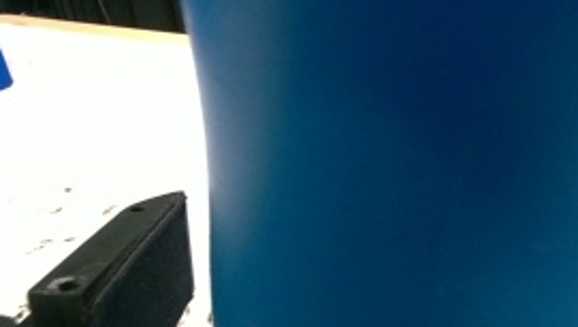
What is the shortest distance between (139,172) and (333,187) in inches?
8.67

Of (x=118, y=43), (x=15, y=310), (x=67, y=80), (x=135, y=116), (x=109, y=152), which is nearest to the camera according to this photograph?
(x=15, y=310)

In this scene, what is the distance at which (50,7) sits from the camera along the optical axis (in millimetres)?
2059

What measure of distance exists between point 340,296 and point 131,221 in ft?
0.170

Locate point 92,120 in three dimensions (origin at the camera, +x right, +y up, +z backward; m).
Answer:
(-0.123, 0.026, -0.308)

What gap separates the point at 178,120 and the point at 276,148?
0.866ft

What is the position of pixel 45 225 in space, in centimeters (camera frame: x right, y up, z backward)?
(-10.8, -2.8, -21.5)

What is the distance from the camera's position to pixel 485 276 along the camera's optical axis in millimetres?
44

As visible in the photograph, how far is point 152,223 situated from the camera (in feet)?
0.285

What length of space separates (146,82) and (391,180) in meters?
0.346

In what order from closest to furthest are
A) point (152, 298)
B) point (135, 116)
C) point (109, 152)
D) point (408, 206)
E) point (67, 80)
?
point (408, 206) < point (152, 298) < point (109, 152) < point (135, 116) < point (67, 80)

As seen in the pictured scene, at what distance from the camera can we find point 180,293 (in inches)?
3.74

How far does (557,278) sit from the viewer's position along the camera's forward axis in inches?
1.76

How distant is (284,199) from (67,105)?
1.052 ft

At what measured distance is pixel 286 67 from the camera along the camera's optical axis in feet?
0.143

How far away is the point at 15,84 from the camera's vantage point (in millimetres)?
373

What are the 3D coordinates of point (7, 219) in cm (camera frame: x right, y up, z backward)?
(-12.7, -2.6, -22.1)

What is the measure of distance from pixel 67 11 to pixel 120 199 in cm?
210.7

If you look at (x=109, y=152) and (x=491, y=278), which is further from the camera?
(x=109, y=152)

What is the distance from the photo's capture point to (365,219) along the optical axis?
4.5cm

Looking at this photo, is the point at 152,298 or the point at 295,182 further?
the point at 152,298

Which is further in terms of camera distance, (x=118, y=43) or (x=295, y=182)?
(x=118, y=43)

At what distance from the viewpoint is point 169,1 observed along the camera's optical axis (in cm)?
210.6
